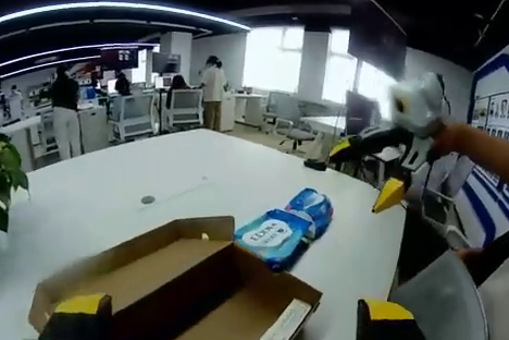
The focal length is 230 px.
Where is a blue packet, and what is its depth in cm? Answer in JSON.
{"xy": [308, 204], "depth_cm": 52.6}
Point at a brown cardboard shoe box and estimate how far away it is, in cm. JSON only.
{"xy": [205, 318], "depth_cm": 30.3}
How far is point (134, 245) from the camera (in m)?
0.38
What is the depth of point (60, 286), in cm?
26.7
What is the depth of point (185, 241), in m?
0.41
